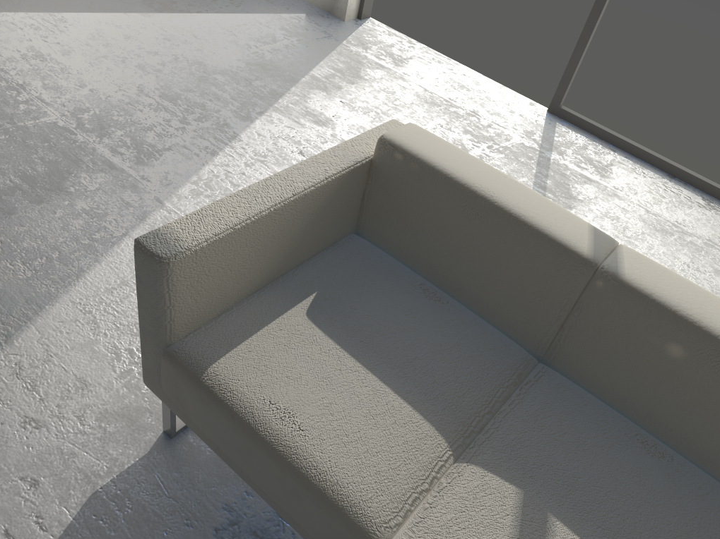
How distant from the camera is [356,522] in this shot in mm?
1064

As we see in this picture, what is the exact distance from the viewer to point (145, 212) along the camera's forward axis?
2076mm

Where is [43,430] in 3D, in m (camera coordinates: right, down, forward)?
(-0.74, 0.38, 1.46)

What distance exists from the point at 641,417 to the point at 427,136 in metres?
0.78

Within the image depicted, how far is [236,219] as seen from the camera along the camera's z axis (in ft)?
4.02

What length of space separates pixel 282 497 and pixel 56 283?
102 cm

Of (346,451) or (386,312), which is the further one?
(386,312)

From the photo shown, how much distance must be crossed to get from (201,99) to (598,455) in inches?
84.0

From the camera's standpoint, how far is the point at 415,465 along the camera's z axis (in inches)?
45.3

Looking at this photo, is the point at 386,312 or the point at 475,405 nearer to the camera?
the point at 475,405

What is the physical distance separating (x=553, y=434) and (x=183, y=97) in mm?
2091

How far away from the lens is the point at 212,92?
8.94ft

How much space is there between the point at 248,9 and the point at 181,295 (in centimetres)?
271

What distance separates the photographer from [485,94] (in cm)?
324

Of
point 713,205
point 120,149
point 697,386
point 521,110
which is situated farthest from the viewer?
point 521,110

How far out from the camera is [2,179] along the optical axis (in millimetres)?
2062

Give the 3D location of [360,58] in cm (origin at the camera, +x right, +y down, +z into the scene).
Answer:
(0, -110, 326)

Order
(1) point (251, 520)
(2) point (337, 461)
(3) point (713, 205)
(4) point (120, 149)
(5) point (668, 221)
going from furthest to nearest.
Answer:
(3) point (713, 205) > (5) point (668, 221) > (4) point (120, 149) > (1) point (251, 520) > (2) point (337, 461)

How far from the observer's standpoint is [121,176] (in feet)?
7.20

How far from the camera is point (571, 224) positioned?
1.32m

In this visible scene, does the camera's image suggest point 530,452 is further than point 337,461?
Yes

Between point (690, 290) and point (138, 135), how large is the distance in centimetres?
197

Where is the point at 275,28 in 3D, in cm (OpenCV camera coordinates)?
(-45, -128, 334)
